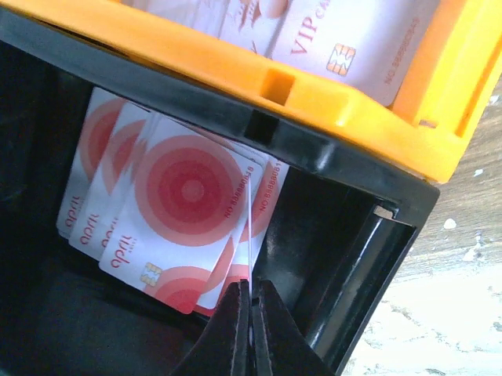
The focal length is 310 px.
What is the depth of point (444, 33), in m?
0.09
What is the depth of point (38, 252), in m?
0.16
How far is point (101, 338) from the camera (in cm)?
13.3
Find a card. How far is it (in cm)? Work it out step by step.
Position in the image: (182, 211)
Endpoints: (130, 192), (227, 241)
Apparent size = √((227 − 130)² + (241 − 192)²) = 109 px
Real size ≈ 5.4 cm
Depth = focal length × real size ÷ apparent size = 310 × 5.4 ÷ 109 = 15.4 cm
